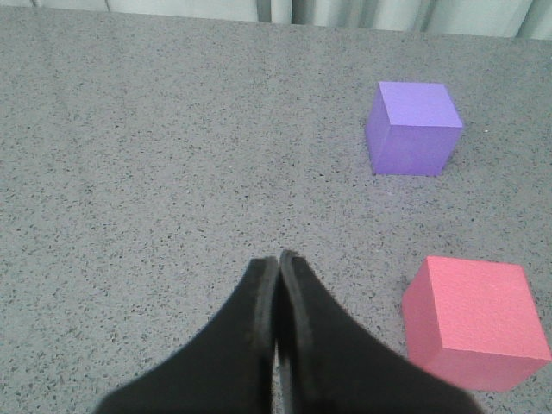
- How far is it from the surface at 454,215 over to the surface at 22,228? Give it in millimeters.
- About 353 millimeters, straight-line.
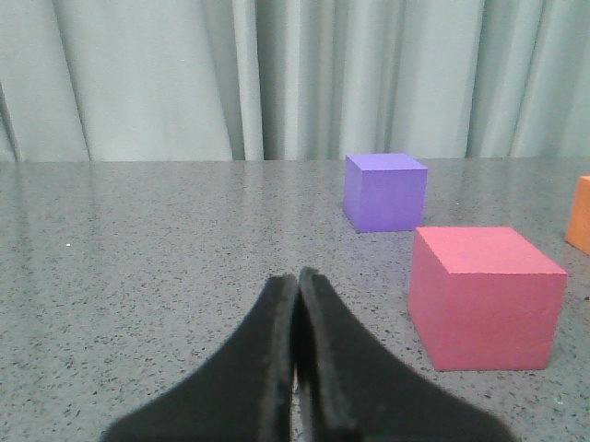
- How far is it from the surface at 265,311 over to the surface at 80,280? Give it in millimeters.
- About 276 millimeters, straight-line.
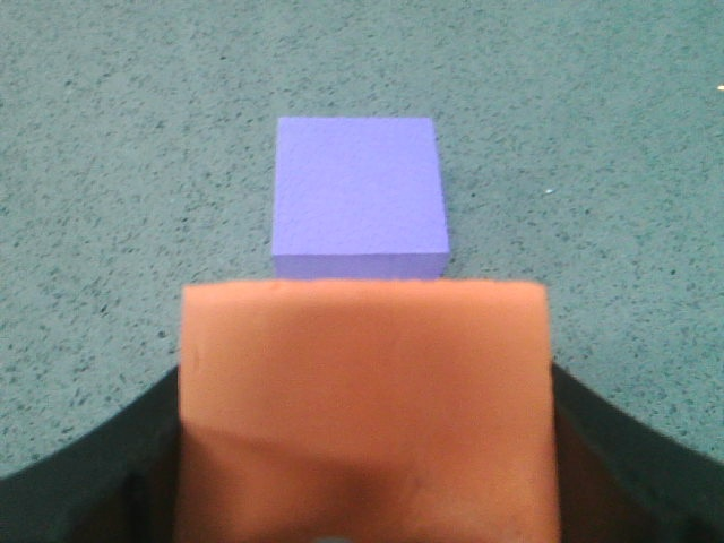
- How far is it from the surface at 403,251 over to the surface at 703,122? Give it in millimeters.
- About 219 millimeters, straight-line.
